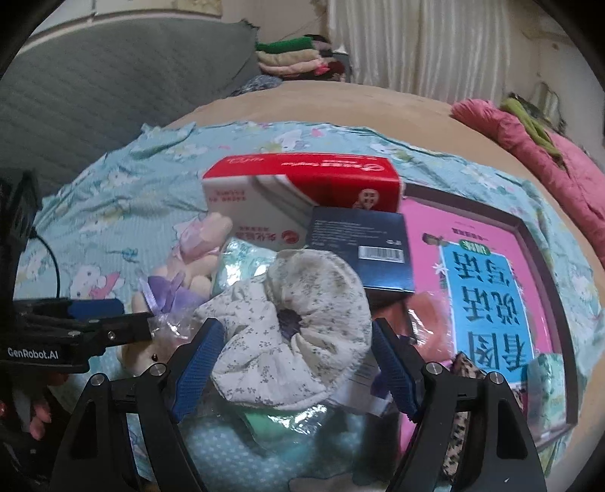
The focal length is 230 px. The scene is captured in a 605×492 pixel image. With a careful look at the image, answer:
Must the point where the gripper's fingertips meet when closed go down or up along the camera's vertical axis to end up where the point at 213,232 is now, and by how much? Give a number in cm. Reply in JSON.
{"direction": "up", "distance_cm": 5.8}

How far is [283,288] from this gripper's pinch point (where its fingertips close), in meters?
0.022

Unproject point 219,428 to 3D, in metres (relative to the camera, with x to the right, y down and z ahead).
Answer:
(-0.055, 0.116, 0.123)

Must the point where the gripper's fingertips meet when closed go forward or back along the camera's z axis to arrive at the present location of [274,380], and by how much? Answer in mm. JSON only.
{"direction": "back", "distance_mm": 32}

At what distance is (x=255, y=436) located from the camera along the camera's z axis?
0.330 ft

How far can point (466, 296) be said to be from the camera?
18.4 centimetres

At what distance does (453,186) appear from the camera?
1.110ft

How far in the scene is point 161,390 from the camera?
0.061 metres

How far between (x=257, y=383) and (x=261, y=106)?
0.845m

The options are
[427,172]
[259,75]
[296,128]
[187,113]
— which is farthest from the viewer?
[259,75]

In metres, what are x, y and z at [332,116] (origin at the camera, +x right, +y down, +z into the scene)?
(0.099, -0.410, 0.579)

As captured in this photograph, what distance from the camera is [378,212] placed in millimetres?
172

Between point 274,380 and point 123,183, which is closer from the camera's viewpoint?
point 274,380

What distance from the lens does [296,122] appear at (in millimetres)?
524

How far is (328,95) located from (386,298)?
3.446 feet

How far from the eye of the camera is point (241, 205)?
0.658 ft

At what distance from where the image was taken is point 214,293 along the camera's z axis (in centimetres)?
16.9

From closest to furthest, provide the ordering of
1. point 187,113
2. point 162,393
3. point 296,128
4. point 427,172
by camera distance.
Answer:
point 162,393, point 427,172, point 296,128, point 187,113

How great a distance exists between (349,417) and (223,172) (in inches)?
8.87

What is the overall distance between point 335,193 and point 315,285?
0.091m

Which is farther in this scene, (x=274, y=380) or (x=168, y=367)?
(x=274, y=380)

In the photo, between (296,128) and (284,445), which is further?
(296,128)

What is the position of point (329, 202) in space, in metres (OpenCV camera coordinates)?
(0.025, -0.047, 0.187)

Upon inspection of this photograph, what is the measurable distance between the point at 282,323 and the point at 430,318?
0.084 metres

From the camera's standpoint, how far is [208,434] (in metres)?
0.119

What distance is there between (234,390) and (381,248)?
122 millimetres

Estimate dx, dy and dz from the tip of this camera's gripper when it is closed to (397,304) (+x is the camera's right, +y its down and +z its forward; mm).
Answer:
(59, -9, 1)
